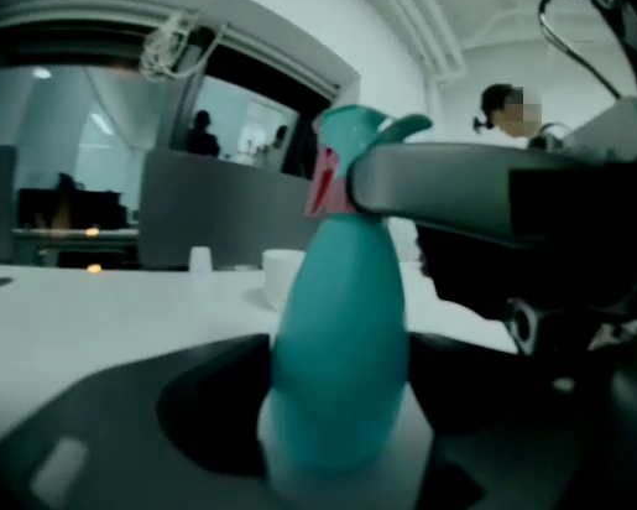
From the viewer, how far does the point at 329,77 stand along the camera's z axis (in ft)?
2.629

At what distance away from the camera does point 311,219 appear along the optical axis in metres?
0.519

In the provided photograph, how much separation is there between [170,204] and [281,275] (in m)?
0.293

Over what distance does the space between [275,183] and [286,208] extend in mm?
68

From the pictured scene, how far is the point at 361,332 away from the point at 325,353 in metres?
0.015

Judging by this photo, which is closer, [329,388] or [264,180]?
[329,388]

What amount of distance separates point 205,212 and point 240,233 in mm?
89

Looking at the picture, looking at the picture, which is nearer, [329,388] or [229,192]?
[329,388]

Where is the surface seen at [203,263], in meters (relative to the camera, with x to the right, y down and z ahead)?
(-0.247, 0.019, 0.375)

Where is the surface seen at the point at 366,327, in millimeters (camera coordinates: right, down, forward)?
(17, 27, 65)

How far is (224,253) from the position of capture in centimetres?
40.6

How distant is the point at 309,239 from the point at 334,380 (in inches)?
18.73

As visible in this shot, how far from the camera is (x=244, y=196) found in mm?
406

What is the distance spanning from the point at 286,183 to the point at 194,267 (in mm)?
291

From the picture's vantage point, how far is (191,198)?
34.3cm

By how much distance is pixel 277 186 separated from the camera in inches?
17.56

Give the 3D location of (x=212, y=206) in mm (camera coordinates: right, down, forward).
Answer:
(-230, -102, 371)

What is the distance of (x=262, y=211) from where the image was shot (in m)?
0.437

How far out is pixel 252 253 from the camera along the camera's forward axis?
0.445 meters

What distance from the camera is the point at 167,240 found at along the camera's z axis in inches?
13.11
